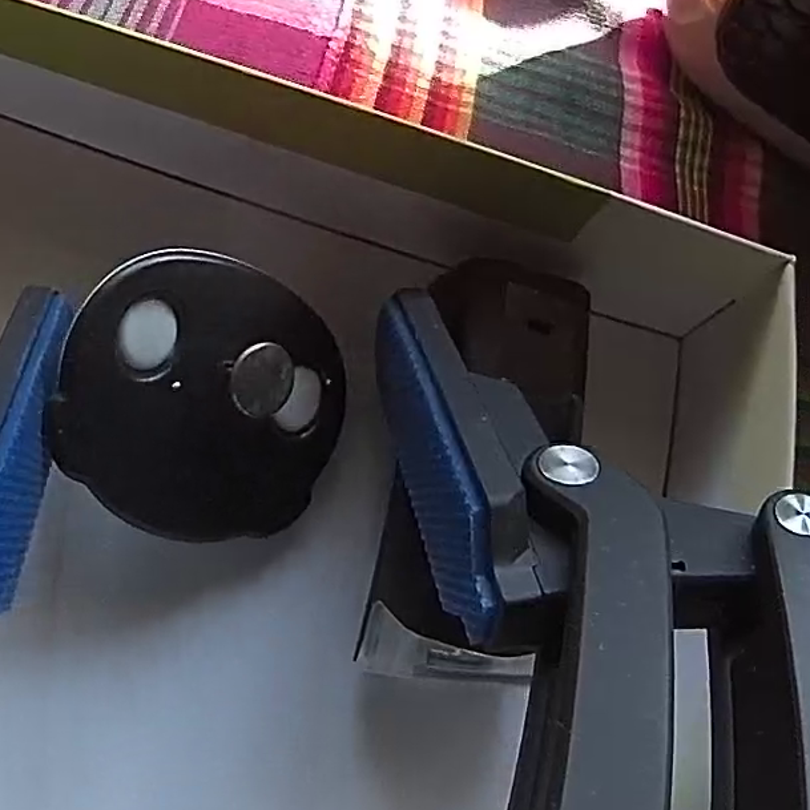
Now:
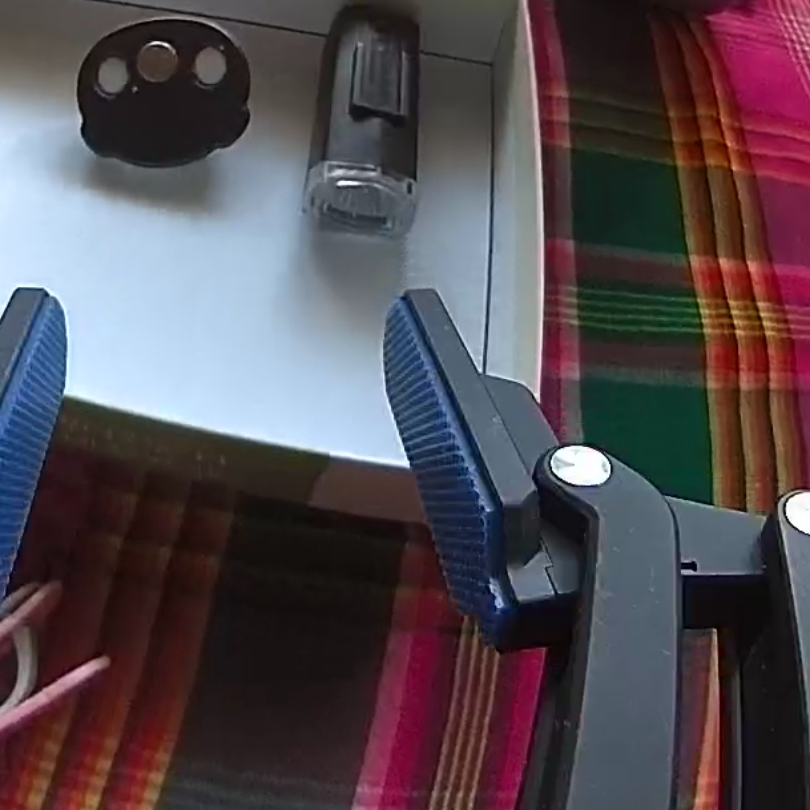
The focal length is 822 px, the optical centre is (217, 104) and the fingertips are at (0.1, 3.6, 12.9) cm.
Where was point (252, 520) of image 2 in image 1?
out of view
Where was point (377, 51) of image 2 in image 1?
[534, 363]
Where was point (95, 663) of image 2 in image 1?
out of view
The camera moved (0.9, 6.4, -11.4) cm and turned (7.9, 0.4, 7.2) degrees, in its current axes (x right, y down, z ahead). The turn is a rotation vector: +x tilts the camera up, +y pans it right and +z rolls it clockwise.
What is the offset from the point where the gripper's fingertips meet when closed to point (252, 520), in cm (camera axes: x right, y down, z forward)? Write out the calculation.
Match in image 1: out of view, so can't triangulate
Estimated depth: about 15.5 cm
Right of the camera: about 0.7 cm
Down from the camera: about 8.7 cm
From the fingertips = (right, down, depth) - fingertips = (0.7, 8.7, 15.5) - (0.1, 3.6, 12.9) = (0.6, 5.1, 2.6) cm
If I closed now, would that point be between the fingertips? no
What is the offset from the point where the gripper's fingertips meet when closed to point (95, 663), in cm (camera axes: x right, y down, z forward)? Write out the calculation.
Match in image 1: out of view, so can't triangulate
Estimated depth: about 12.1 cm
Right of the camera: about -2.2 cm
Down from the camera: about 10.0 cm
From the fingertips = (right, down, depth) - fingertips = (-2.2, 10.0, 12.1) - (0.1, 3.6, 12.9) = (-2.3, 6.4, -0.8) cm
If I closed now, would that point be between the fingertips? no
